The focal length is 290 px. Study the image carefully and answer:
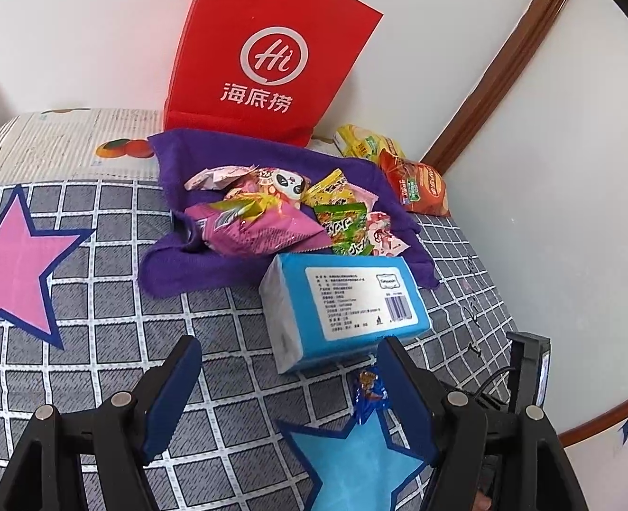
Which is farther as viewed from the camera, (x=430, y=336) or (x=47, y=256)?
(x=430, y=336)

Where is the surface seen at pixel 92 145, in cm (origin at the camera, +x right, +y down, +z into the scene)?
(-28.6, -14.9, 27.9)

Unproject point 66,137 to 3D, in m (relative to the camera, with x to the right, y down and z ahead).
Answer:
(-0.329, -0.166, 0.262)

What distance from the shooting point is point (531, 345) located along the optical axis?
0.17m

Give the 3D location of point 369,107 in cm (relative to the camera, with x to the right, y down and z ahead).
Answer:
(12.4, -31.9, 56.4)

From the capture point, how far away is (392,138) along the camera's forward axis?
0.67 metres

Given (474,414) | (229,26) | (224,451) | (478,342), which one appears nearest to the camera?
(474,414)

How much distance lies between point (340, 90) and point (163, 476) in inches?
24.43

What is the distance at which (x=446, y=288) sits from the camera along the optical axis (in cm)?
43.1

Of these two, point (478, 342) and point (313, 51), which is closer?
point (313, 51)

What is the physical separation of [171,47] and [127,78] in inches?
3.28

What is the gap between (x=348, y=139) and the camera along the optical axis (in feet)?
1.72

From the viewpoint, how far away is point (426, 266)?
378 mm

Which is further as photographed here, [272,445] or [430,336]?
[430,336]

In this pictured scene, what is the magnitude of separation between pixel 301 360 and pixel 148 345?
0.12m

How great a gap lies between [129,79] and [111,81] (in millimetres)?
29

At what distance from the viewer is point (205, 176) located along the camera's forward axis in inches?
11.60

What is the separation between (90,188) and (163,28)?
10.38 inches

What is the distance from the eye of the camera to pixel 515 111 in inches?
21.76

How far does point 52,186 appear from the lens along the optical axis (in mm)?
209

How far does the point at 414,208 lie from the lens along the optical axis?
1.666 ft

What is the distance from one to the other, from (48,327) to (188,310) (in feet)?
0.42

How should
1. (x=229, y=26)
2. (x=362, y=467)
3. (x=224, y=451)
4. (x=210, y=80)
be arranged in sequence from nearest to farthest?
(x=224, y=451) → (x=362, y=467) → (x=229, y=26) → (x=210, y=80)
